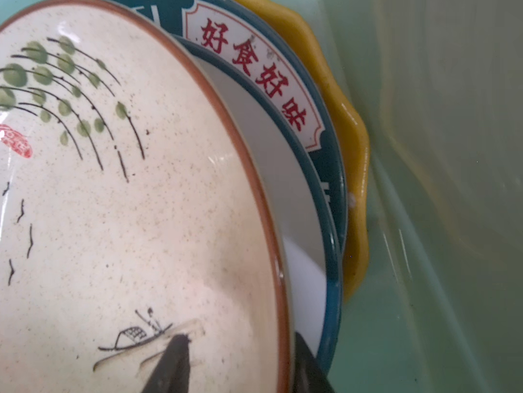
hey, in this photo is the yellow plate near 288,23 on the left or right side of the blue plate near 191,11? right
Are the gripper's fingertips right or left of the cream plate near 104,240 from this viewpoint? right
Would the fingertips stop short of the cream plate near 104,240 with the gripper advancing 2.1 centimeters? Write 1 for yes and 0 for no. 1
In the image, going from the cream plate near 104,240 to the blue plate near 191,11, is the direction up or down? up
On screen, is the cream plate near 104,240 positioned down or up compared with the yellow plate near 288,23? down
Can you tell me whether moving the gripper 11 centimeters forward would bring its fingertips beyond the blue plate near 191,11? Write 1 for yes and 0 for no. 1
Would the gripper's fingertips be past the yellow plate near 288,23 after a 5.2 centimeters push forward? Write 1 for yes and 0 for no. 0
